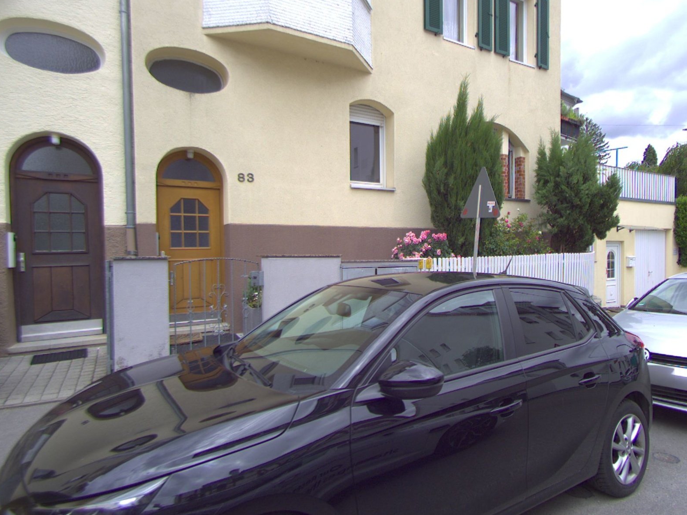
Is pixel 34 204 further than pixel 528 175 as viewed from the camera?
No

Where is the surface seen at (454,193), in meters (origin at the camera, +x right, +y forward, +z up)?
(2.02, 7.65, 1.12)

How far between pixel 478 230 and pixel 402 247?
1.49 m

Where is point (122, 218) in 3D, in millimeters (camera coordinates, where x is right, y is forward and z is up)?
(-3134, 6373, 534)

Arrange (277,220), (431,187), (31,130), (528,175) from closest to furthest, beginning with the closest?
(31,130) → (277,220) → (431,187) → (528,175)

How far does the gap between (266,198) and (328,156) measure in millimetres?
1369

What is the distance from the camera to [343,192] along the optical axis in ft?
25.9

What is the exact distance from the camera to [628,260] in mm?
12838

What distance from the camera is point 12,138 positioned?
5.86m

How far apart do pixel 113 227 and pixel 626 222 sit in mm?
13675

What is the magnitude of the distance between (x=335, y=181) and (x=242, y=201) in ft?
5.67

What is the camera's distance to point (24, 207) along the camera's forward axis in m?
6.12

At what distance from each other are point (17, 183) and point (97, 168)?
94 cm

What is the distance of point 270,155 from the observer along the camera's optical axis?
7260 mm

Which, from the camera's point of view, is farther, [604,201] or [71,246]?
[604,201]

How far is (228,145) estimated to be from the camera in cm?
697

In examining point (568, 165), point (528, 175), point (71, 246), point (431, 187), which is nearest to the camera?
point (71, 246)

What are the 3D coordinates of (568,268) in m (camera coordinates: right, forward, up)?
(4.45, 8.12, -0.22)

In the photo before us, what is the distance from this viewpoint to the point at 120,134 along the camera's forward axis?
6248mm

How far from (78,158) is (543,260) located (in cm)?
776

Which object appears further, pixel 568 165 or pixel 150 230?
pixel 568 165

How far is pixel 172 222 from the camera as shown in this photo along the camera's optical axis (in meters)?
6.96

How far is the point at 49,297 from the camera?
20.5ft
